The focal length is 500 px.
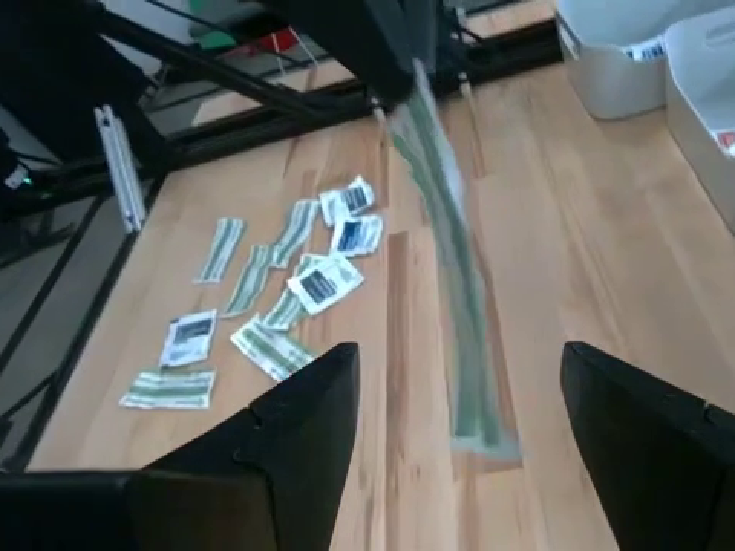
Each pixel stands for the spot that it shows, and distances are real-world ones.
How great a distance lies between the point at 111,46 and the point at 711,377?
0.66 m

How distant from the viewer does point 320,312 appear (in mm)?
432

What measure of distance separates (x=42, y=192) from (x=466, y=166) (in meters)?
0.62

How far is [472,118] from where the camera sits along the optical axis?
1.764ft

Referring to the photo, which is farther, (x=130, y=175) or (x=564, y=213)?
(x=130, y=175)

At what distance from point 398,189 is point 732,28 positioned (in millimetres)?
319

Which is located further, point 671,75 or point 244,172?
point 244,172

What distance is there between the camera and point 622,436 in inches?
3.00

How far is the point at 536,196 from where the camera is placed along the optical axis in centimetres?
42.7

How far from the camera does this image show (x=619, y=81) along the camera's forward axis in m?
0.42

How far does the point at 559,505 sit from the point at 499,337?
0.12m

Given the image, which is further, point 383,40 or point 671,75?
point 671,75

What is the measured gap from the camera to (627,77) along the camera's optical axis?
1.368 feet

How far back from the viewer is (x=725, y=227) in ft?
1.11

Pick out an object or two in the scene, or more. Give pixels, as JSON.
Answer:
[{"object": "strip", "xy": [450, 291]}]

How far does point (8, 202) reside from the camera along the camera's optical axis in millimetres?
755

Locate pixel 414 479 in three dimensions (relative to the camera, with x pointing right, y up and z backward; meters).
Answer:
(0.030, -0.128, -0.310)

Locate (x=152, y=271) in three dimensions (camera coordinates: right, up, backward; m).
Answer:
(-0.229, 0.004, -0.561)
